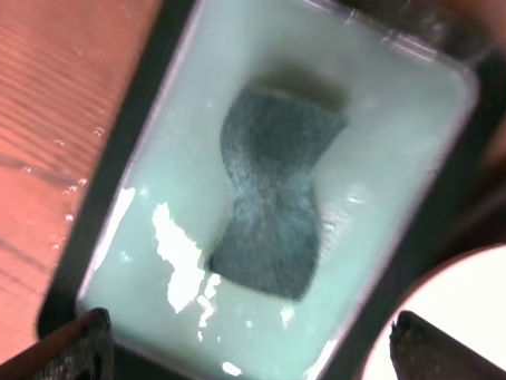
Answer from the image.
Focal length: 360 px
In terms of the image's left and right, which way does the sponge at (280, 129) go to reach the black tray at (144, 379)? Answer: Left.
Which way, up or down in the image, would the black tray at (144, 379) have to slide to end up at the sponge at (280, 129)? Answer: Up.
